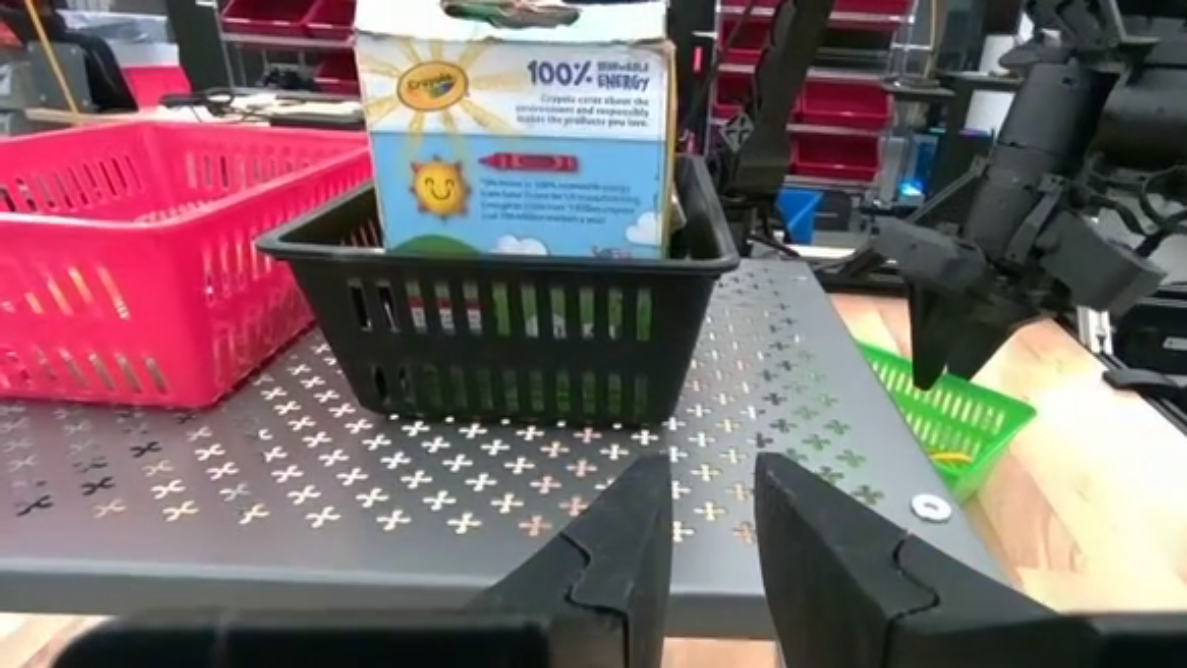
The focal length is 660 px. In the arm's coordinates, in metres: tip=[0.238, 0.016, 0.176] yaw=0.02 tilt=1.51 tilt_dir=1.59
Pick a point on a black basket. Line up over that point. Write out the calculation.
Black basket: pixel (459, 359)
Spot straight below the gripper: below the image
Offset right in the image ≈ -0.063 m
Offset up in the image ≈ 0.067 m
Image right, in the arm's axes = (cos(yaw), sin(yaw)) = (cos(0.02), sin(0.02)) = (1.000, 0.020)
Image up, in the arm's axes = (-sin(yaw), cos(yaw)) = (-0.020, 1.000)
Move = offset right × image right + offset up × image up = -0.063 × (1.000, 0.020) + 0.067 × (-0.020, 1.000) = (-0.064, 0.066) m
Target = tip + move = (0.238, 0.016) + (-0.064, 0.066) = (0.174, 0.082) m
Length of the move = √((-0.064)² + 0.066²) = 0.092 m
Already lined up (within 0.02 m)? 0.092 ≥ 0.02, so no
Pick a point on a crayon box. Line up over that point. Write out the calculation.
Crayon box: pixel (518, 88)
Spot straight below the gripper: below the image
Offset right in the image ≈ -0.044 m
Offset up in the image ≈ 0.070 m
Image right, in the arm's axes = (cos(yaw), sin(yaw)) = (cos(0.02), sin(0.02)) = (1.000, 0.020)
Image up, in the arm's axes = (-sin(yaw), cos(yaw)) = (-0.020, 1.000)
Move = offset right × image right + offset up × image up = -0.044 × (1.000, 0.020) + 0.070 × (-0.020, 1.000) = (-0.045, 0.069) m
Target = tip + move = (0.238, 0.016) + (-0.045, 0.069) = (0.193, 0.085) m
Length of the move = √((-0.045)² + 0.069²) = 0.082 m
Already lined up (within 0.02 m)? 0.082 ≥ 0.02, so no
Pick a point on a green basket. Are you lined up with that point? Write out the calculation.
Green basket: pixel (966, 420)
Spot straight below the gripper: below the image
Offset right in the image ≈ 0.207 m
Offset up in the image ≈ 0.313 m
Image right, in the arm's axes = (cos(yaw), sin(yaw)) = (cos(0.02), sin(0.02)) = (1.000, 0.020)
Image up, in the arm's axes = (-sin(yaw), cos(yaw)) = (-0.020, 1.000)
Move = offset right × image right + offset up × image up = 0.207 × (1.000, 0.020) + 0.313 × (-0.020, 1.000) = (0.201, 0.317) m
Target = tip + move = (0.238, 0.016) + (0.201, 0.317) = (0.439, 0.333) m
Length of the move = √(0.201² + 0.317²) = 0.375 m
Lined up (within 0.02 m)? 0.375 ≥ 0.02, so no
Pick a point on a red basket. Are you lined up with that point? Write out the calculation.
Red basket: pixel (151, 306)
Spot straight below the gripper: below the image
Offset right in the image ≈ -0.140 m
Offset up in the image ≈ 0.066 m
Image right, in the arm's axes = (cos(yaw), sin(yaw)) = (cos(0.02), sin(0.02)) = (1.000, 0.020)
Image up, in the arm's axes = (-sin(yaw), cos(yaw)) = (-0.020, 1.000)
Move = offset right × image right + offset up × image up = -0.140 × (1.000, 0.020) + 0.066 × (-0.020, 1.000) = (-0.141, 0.063) m
Target = tip + move = (0.238, 0.016) + (-0.141, 0.063) = (0.097, 0.079) m
Length of the move = √((-0.141)² + 0.063²) = 0.154 m
Lined up (within 0.02 m)? 0.154 ≥ 0.02, so no
